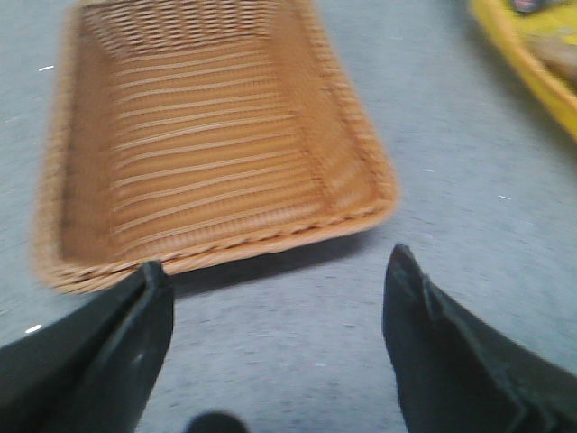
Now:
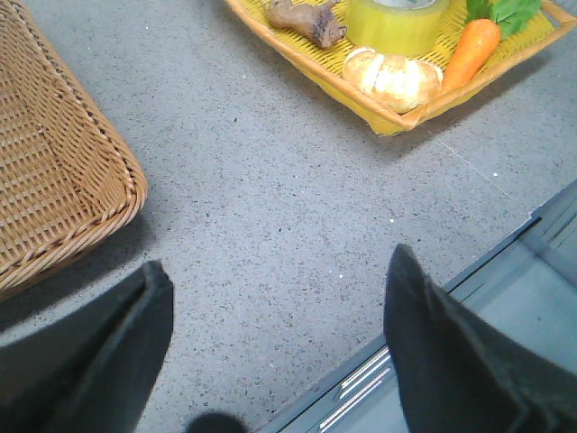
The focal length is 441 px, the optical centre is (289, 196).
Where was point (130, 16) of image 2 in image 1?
[382, 24]
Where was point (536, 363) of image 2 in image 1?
on the gripper
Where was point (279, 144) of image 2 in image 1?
[513, 184]
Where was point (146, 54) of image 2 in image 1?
[391, 63]
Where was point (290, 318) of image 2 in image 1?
hidden
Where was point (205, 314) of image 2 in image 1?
hidden
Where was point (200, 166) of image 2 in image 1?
[426, 184]
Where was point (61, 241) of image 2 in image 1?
[317, 222]
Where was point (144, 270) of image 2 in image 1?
on the gripper
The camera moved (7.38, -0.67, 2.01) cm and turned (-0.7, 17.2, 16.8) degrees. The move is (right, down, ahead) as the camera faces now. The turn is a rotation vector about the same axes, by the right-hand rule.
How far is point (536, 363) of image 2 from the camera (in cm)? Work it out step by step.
In image 1: it moves with the camera, so can't triangulate
Depth by eye ≈ 7.3 cm
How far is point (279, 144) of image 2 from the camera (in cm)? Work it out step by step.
In image 1: (513, 184)
Lens distortion: small
With the camera's turn undone = (513, 184) rotated by (0.7, -17.2, -16.8) degrees = (354, 140)
Shift in x = 354 - 279 = 75 px
Pixels from centre = 354 - 289 = 65 px
Depth = (focal length · move right - pixels from centre · move ahead) / shift = (441 · 7.38 - 65 · 2.01) / 75 = (3254.58 - 130.65) / 75 = 3123.93 / 75 = 41.7 cm
